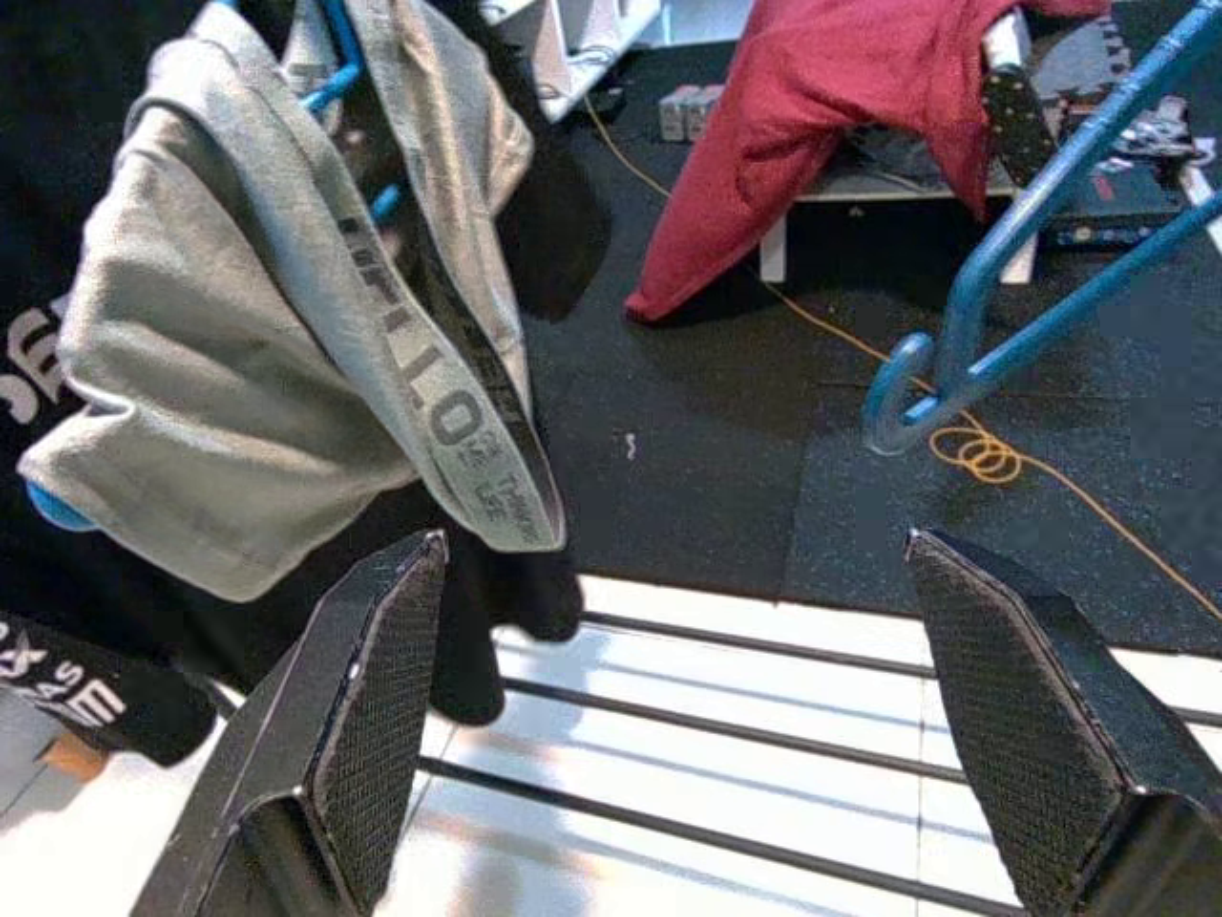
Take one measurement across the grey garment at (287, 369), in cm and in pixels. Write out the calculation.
Real span ~ 12.5 cm
Edges: (115, 538), (391, 268)
Span in the image = sqrt((391 - 115)**2 + (538 - 268)**2) = 386 px
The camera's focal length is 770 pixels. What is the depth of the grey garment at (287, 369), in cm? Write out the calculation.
Depth = focal length * real span / span in the image = 770 * 12.5 / 386 = 24.9 cm
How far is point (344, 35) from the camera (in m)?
0.266
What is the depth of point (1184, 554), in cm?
92.0
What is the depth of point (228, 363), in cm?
25.6
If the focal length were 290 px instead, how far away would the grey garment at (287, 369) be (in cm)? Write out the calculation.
Depth = focal length * real span / span in the image = 290 * 12.5 / 386 = 9.4 cm
